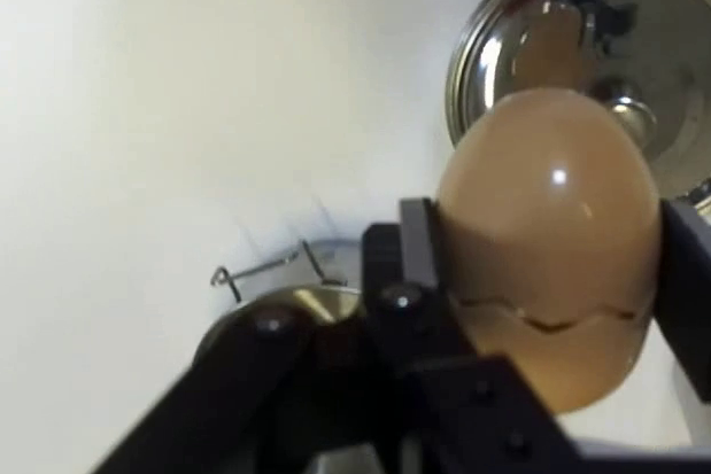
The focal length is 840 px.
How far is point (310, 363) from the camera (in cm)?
11.5
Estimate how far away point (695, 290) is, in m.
0.146
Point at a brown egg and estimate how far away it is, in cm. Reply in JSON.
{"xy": [546, 199], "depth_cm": 14.9}
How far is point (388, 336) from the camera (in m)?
0.118
